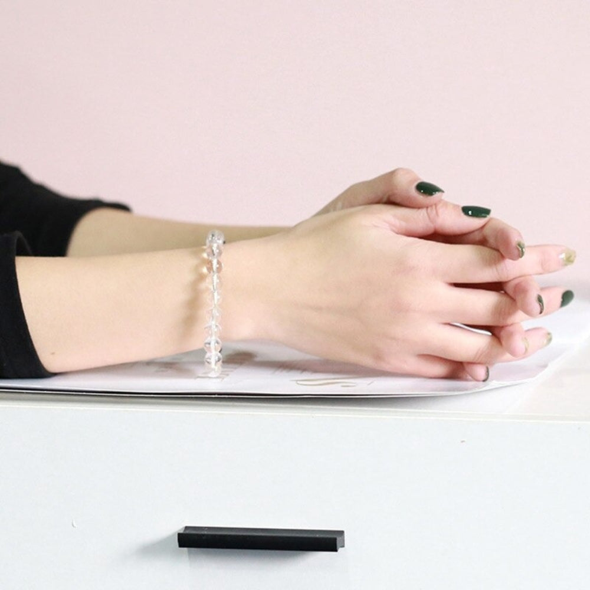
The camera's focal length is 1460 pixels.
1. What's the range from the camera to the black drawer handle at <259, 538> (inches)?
25.8
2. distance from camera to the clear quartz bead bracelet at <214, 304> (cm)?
71.7
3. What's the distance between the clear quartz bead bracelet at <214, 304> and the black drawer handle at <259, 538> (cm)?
12.4
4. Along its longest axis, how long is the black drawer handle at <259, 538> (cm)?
7.4
